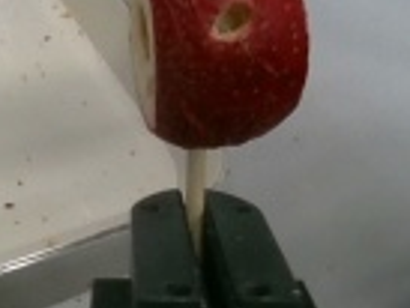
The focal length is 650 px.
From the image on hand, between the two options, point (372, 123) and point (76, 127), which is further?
point (372, 123)

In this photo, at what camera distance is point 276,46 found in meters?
0.074

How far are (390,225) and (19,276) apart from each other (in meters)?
0.140

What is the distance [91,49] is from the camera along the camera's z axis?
0.731 feet

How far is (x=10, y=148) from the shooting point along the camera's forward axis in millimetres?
178

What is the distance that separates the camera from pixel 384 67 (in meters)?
0.317

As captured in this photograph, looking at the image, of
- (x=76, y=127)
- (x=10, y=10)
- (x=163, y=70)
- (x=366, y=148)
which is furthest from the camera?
(x=366, y=148)

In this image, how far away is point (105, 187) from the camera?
186 millimetres

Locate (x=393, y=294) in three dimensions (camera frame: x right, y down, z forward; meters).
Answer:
(0.061, 0.046, 0.217)

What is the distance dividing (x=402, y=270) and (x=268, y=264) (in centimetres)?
16.7

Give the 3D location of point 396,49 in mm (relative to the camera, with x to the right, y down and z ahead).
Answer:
(92, -50, 335)

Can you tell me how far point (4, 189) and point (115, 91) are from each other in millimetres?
60

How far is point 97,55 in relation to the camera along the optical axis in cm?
22.2

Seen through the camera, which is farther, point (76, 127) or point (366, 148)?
point (366, 148)

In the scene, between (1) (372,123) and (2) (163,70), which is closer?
(2) (163,70)

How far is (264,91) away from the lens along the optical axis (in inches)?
2.97

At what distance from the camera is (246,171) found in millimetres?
224

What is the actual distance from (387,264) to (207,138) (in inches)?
6.41

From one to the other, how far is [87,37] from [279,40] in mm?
162

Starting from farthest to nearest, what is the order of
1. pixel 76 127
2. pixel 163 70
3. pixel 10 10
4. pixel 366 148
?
pixel 366 148 → pixel 10 10 → pixel 76 127 → pixel 163 70

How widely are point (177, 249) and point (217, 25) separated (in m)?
0.027

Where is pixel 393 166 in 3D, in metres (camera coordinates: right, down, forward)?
(0.073, 0.005, 0.267)

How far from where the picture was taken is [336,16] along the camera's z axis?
330 millimetres
